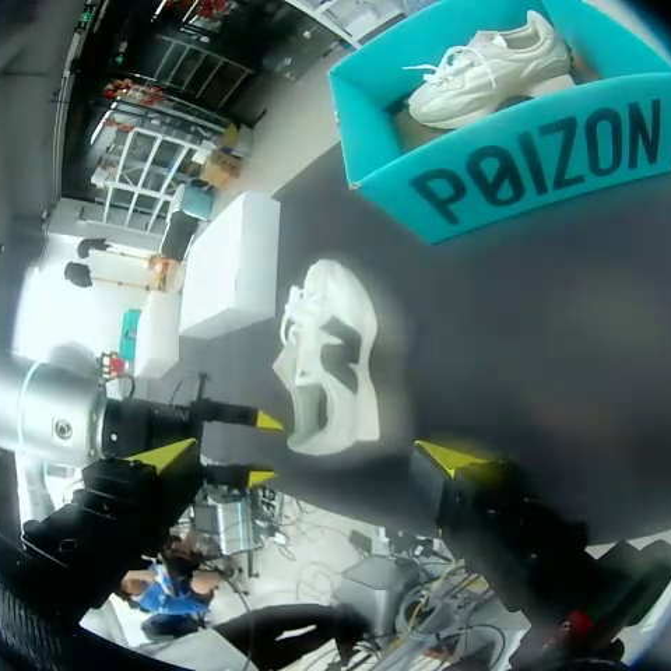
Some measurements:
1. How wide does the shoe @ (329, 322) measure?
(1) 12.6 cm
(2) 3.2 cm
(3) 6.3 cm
(1) 12.6 cm
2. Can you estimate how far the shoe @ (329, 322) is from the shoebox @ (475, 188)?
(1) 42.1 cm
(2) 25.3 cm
(2) 25.3 cm
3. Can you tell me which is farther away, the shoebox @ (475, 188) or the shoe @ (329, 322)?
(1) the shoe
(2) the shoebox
(1) the shoe
